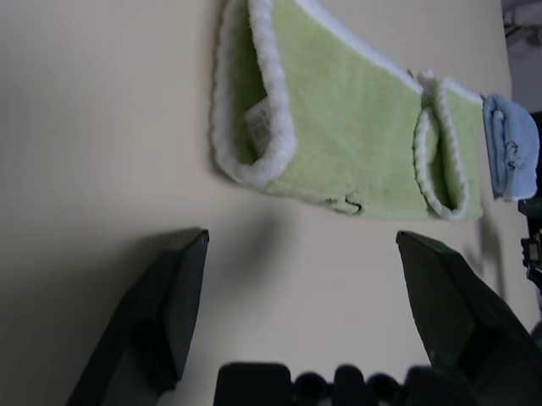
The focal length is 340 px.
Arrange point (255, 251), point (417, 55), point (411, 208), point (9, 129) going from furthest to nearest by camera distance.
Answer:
point (417, 55), point (411, 208), point (255, 251), point (9, 129)

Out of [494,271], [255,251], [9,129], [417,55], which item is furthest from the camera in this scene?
[494,271]

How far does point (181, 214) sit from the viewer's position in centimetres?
13.4

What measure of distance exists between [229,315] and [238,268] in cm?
2.1

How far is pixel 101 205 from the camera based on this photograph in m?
0.112

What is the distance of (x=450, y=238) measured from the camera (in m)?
0.371

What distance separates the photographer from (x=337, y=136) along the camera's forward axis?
6.96 inches

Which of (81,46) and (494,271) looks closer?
(81,46)

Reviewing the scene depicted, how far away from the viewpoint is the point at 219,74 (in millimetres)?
141

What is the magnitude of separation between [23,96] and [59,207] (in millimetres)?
35

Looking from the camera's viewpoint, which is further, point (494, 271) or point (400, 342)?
point (494, 271)

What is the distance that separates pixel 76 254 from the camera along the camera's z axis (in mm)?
106

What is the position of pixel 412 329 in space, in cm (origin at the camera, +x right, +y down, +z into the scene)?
(11.9, 10.5, 28.0)

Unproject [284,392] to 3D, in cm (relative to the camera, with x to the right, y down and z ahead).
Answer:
(0.2, 3.4, 6.0)

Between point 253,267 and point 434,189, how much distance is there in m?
0.172

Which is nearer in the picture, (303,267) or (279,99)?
(279,99)

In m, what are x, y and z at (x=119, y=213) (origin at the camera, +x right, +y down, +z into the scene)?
(-0.053, 0.003, 0.117)

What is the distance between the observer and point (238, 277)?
15.4 cm

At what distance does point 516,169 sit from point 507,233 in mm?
147

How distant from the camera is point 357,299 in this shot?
0.739 feet

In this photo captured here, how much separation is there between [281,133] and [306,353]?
0.413 feet

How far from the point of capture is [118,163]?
0.118m

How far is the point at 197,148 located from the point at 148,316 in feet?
0.273
